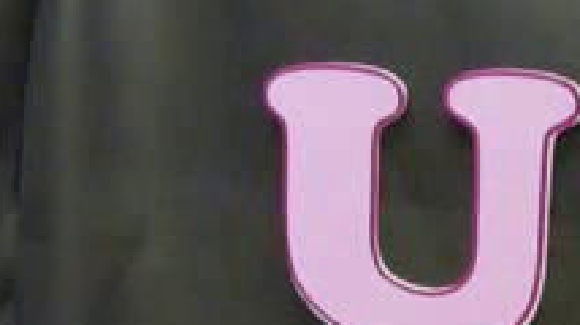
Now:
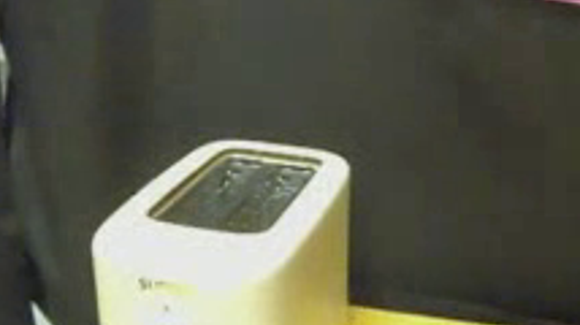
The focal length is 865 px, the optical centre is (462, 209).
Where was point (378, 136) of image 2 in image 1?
out of view
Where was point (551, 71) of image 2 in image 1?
out of view
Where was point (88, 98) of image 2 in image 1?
out of view
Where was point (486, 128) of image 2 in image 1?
out of view
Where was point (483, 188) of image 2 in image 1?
out of view
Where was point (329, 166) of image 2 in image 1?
out of view
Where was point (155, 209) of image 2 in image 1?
out of view
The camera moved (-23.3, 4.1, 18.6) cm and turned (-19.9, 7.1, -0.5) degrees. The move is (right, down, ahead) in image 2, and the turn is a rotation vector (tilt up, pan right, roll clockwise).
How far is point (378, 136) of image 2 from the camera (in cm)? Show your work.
Same point in image 1: out of view, so can't triangulate
Depth by eye ~ 69.6 cm
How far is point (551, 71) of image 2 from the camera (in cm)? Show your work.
Same point in image 1: out of view, so can't triangulate
Depth by eye ~ 64.6 cm
